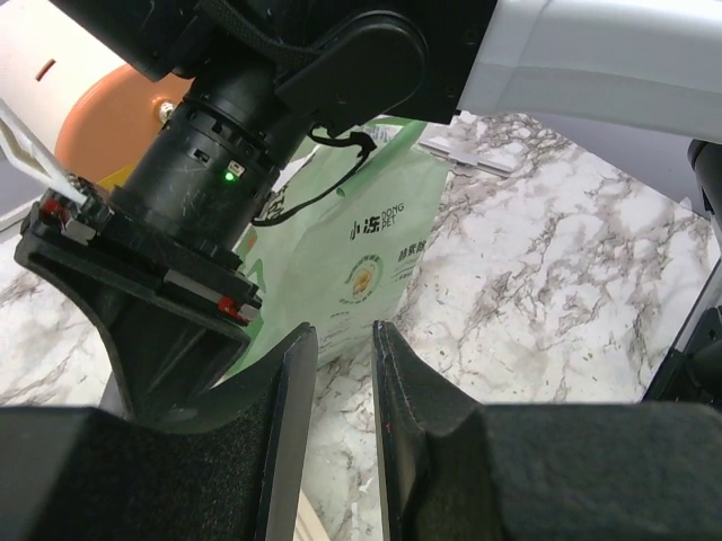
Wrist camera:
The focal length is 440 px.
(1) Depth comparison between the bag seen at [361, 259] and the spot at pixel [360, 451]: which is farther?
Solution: The spot at pixel [360, 451] sits farther back.
